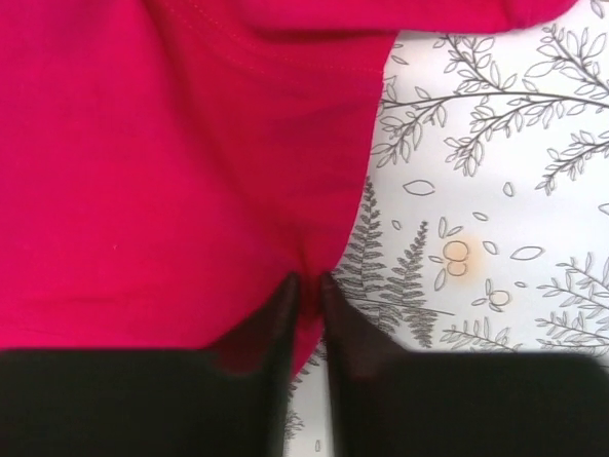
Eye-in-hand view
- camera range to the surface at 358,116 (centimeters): 13.4
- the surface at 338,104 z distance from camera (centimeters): 13.3
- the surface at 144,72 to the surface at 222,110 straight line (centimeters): 2.8
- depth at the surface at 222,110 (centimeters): 13.8
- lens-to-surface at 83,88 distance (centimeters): 13.9
